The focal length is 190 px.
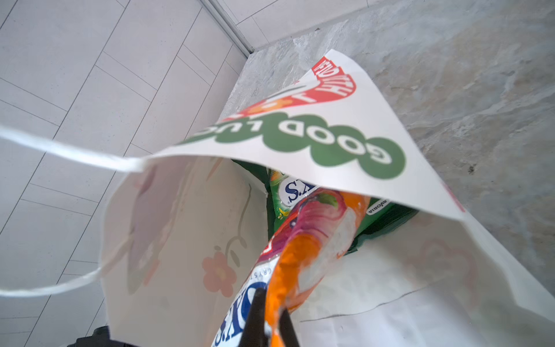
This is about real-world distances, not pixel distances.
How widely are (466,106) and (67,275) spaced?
2.961 ft

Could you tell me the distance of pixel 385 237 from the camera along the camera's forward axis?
230 millimetres

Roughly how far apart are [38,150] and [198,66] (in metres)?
0.44

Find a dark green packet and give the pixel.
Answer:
(387, 222)

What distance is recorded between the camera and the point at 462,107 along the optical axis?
0.23m

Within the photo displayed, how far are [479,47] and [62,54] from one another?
2.473 feet

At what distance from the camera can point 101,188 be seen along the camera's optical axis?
542mm

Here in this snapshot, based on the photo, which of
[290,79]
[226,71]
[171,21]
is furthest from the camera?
[226,71]

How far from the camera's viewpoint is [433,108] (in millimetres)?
244

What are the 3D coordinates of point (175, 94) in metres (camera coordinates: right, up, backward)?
(-0.281, 0.263, -0.593)

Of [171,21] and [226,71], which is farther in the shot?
[226,71]

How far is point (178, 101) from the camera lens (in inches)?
23.72

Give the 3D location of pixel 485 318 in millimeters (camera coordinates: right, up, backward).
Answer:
(185, -104, -164)

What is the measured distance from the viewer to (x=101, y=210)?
1.812 feet

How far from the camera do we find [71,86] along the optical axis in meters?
0.46

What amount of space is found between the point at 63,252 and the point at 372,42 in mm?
854

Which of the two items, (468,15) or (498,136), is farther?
(468,15)

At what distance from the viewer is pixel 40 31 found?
0.41 metres
